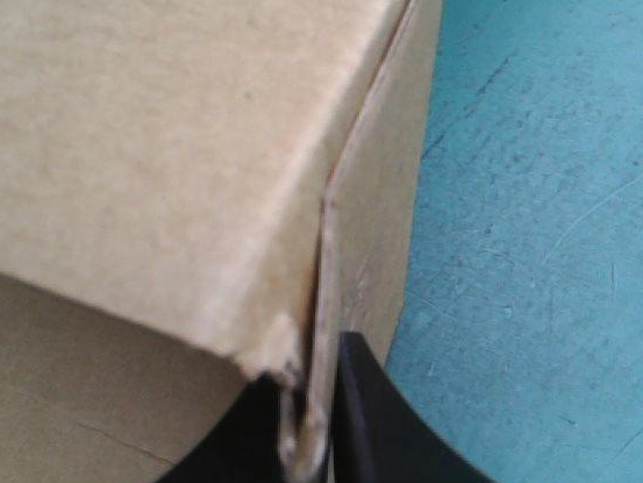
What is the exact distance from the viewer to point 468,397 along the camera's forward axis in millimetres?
245

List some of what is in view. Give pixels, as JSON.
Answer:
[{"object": "box", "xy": [147, 123]}]

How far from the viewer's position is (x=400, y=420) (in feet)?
0.282

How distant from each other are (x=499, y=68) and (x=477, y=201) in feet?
0.251

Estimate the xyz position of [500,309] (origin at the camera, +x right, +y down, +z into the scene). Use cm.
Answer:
(7.8, 2.9, 25.6)

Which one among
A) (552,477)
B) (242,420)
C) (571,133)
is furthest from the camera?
(571,133)

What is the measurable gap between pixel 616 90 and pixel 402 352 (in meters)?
0.167

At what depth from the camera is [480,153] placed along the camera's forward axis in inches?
11.12

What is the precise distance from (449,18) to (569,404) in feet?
0.668

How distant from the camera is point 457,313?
257 millimetres

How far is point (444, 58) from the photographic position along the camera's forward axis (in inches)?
11.94

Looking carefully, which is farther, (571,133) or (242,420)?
(571,133)

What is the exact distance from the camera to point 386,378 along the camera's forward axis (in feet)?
0.330

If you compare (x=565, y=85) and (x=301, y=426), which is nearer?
(x=301, y=426)

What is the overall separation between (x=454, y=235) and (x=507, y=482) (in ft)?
0.343

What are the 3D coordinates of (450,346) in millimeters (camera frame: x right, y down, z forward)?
(56, 45, 253)

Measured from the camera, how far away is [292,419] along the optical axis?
8.6 cm

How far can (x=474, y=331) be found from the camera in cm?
25.4
